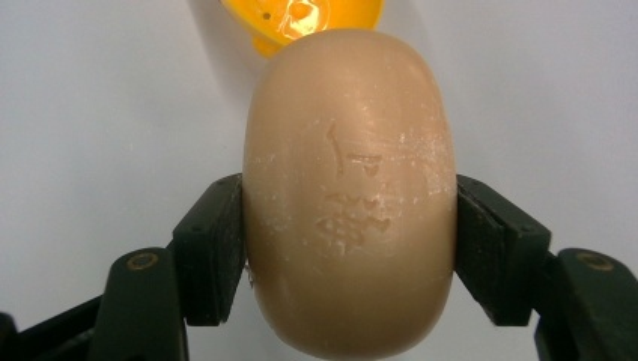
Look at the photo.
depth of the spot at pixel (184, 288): 0.07 m
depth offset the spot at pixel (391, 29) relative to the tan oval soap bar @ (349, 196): 0.12 m
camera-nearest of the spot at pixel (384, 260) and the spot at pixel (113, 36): the spot at pixel (384, 260)
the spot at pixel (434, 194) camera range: 0.08 m
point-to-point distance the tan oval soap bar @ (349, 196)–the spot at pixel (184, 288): 0.04 m
